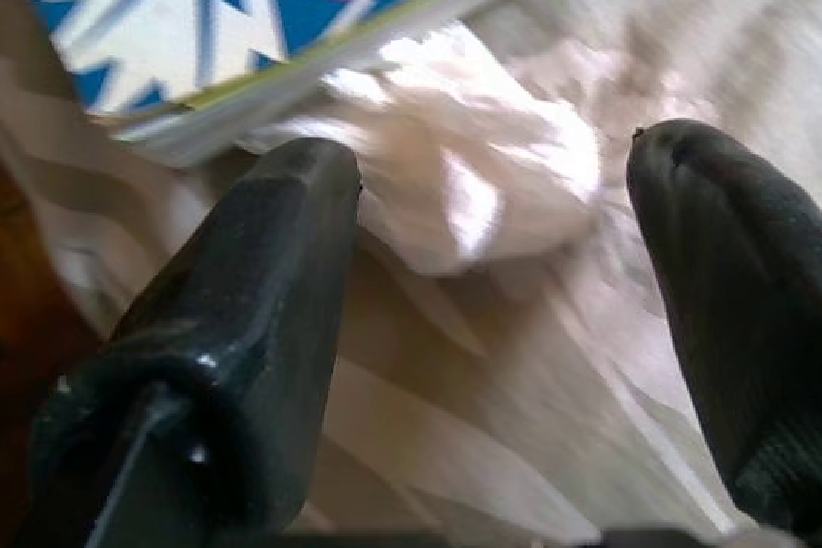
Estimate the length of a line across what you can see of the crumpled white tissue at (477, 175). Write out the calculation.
Physical size ≈ 4.9 cm
Edge pixels: (335, 72), (566, 240)
Size in the image = √((566 − 335)² + (240 − 72)²) = 286 px
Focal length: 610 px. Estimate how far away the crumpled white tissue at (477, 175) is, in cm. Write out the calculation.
Distance = focal length × physical size / size in the image = 610 × 4.9 / 286 = 10.5 cm
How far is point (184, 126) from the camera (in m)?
0.09
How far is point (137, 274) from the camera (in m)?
0.12
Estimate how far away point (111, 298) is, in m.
0.12
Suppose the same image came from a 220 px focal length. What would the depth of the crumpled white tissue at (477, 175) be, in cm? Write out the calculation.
Distance = focal length × physical size / size in the image = 220 × 4.9 / 286 = 3.8 cm
